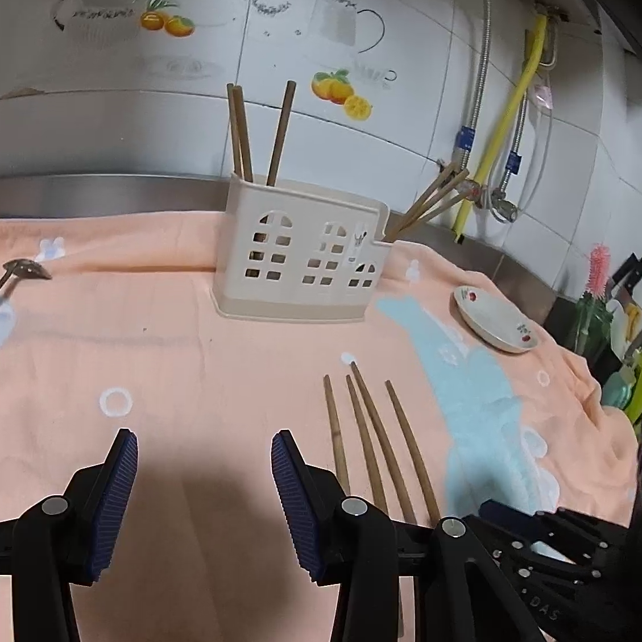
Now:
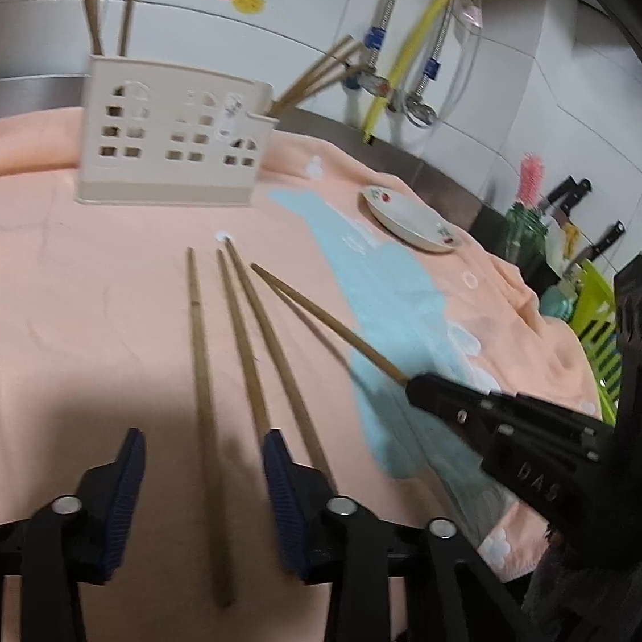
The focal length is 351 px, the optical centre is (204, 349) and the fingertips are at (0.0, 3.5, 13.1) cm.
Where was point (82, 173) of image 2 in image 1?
[225, 287]
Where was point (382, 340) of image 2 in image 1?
[469, 456]
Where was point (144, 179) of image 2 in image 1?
[281, 300]
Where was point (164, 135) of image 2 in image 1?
[302, 261]
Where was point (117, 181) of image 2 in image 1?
[258, 299]
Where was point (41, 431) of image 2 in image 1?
[220, 540]
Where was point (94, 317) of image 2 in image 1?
[259, 443]
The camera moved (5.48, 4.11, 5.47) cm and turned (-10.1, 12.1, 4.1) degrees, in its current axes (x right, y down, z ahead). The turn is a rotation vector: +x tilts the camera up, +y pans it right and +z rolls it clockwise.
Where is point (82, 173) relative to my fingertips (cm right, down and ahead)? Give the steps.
Match in image 1: (225, 287)
Lens distortion: too large to triangulate
Depth ~ 27.8 cm
Right of the camera ~ -11.1 cm
Down from the camera ~ -16.2 cm
Offset = (right, down, depth) - fingertips = (-11.1, -16.2, 27.8) - (0.0, 3.5, 13.1) = (-11.1, -19.7, 14.7) cm
Is that point where the fingertips would close? no
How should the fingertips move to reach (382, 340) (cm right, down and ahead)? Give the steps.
Match in image 1: (469, 456)
Lens distortion: too large to triangulate
Depth ~ 25.3 cm
Right of the camera ~ 14.1 cm
Down from the camera ~ -0.7 cm
Offset = (right, down, depth) - fingertips = (14.1, -0.7, 25.3) - (0.0, 3.5, 13.1) = (14.1, -4.2, 12.2) cm
Is that point where the fingertips would close? no
